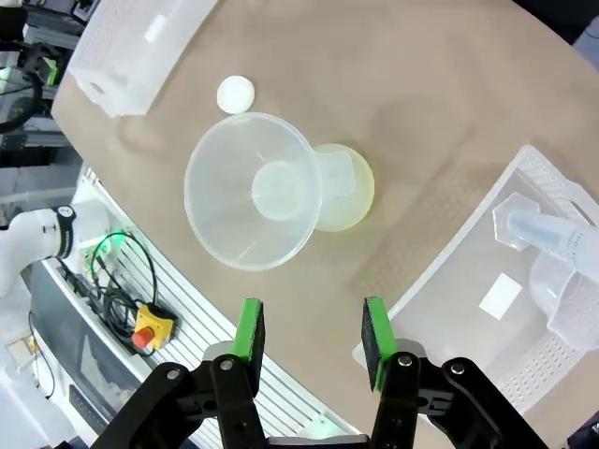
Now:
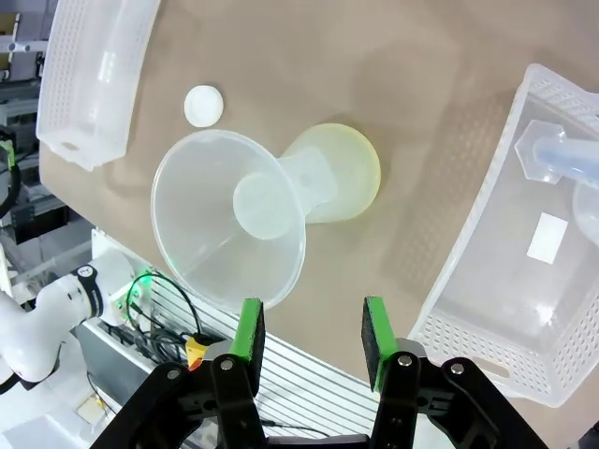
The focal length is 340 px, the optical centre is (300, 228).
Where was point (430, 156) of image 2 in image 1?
[419, 199]
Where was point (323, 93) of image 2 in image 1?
[344, 118]
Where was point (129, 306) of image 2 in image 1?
[95, 258]
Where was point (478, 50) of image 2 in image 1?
[486, 122]
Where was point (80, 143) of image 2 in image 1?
[107, 89]
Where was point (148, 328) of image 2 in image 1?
[105, 284]
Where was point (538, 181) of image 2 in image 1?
[505, 245]
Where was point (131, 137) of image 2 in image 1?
[157, 100]
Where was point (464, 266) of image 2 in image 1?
[421, 301]
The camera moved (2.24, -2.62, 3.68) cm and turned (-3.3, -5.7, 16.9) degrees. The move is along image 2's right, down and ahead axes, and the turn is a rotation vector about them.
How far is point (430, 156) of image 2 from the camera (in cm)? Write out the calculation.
Match in image 1: (419, 199)
Lens distortion: too large to triangulate
Depth ≈ 32.1 cm
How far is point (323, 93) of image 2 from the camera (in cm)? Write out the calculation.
Match in image 1: (344, 118)
Lens distortion: too large to triangulate
Depth ≈ 34.3 cm
